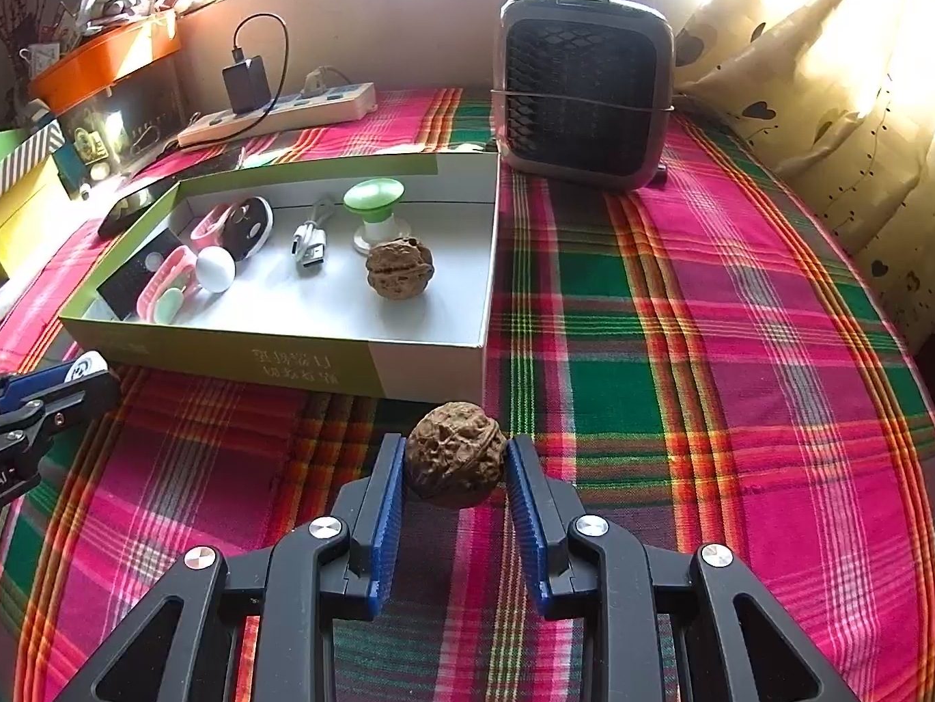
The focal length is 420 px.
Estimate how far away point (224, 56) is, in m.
0.468
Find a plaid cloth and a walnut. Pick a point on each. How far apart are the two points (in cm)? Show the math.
Plaid cloth: pixel (692, 359), depth ≈ 16.5 cm
Walnut: pixel (457, 448), depth ≈ 10.5 cm
Difference across the image ≈ 10.7 cm
Depth difference = 16.5 - 10.5 = 6.0 cm
Distance = √(difference across the image² + depth difference²) = √(10.7² + 6.0²) = 12.3 cm
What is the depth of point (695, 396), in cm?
15.3
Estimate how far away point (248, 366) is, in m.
0.155
